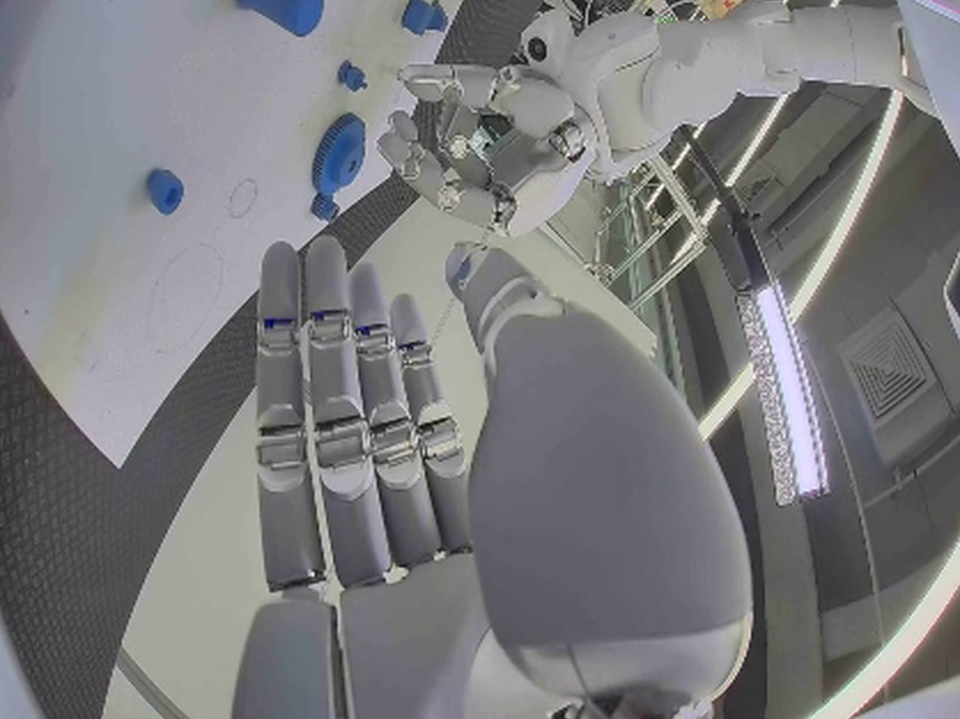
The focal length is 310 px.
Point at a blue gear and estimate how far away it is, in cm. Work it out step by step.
Pixel: (338, 159)
Edge pixels: (327, 193), (353, 115)
Size in pixels = √((353 − 327)² + (193 − 115)²) = 82 px
True size ≈ 5.8 cm
Distance from the camera = focal length × true size / size in pixels = 310 × 5.8 / 82 = 21.9 cm
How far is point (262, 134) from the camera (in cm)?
13.6
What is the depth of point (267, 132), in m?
0.140
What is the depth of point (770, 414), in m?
0.479
